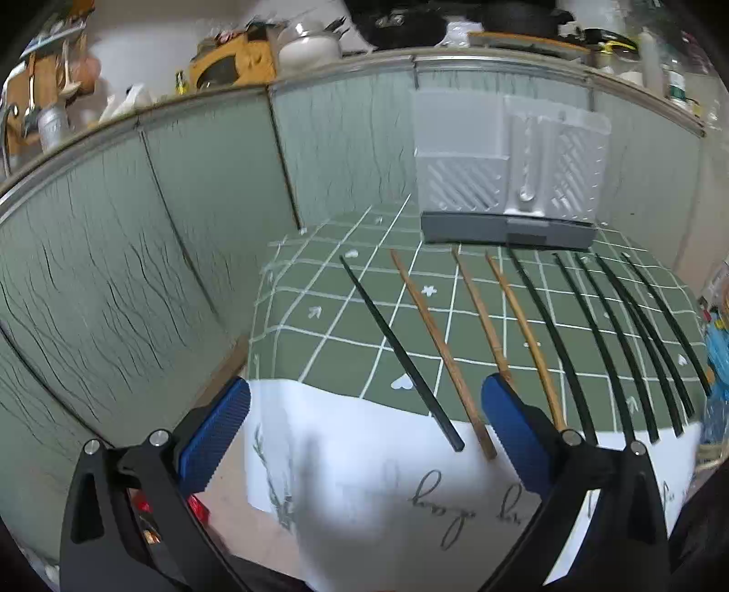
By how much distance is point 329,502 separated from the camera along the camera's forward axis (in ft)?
0.439

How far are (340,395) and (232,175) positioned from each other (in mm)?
698

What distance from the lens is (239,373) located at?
30.83 inches

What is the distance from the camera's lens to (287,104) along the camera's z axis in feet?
2.197

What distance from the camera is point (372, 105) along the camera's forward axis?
612mm

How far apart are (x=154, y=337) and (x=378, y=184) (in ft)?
2.346

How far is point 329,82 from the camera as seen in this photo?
594 millimetres

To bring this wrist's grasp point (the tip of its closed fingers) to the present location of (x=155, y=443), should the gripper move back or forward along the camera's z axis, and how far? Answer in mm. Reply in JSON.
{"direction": "back", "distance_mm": 72}

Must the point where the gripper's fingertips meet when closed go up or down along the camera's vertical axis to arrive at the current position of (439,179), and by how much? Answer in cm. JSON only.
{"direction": "up", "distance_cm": 17.0}

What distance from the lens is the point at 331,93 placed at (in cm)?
61.6

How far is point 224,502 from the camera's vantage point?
0.505 m

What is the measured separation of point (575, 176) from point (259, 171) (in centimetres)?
78.9

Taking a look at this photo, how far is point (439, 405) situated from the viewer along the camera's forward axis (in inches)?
6.92

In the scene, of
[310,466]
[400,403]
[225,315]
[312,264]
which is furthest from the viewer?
[225,315]

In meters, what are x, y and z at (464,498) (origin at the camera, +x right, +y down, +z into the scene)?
(0.055, 0.109, 0.120)

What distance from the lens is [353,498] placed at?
0.131m

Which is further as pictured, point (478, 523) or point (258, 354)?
point (258, 354)

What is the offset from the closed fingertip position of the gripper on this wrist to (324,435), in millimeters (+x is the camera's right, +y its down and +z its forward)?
(-26, 52, 37)

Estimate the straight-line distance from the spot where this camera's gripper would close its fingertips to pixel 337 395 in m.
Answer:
0.071

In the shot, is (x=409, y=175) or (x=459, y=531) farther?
(x=409, y=175)

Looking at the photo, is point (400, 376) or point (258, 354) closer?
point (400, 376)

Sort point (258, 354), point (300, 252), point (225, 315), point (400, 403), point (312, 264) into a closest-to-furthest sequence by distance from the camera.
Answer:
1. point (400, 403)
2. point (258, 354)
3. point (312, 264)
4. point (300, 252)
5. point (225, 315)

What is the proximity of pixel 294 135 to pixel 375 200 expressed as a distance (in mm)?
331

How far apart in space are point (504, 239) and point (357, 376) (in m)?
0.236

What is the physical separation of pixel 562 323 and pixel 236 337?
791mm

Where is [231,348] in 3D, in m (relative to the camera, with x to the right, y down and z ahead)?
(-0.388, 0.135, 0.745)

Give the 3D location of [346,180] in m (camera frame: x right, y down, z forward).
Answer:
(-0.056, -0.368, 0.789)
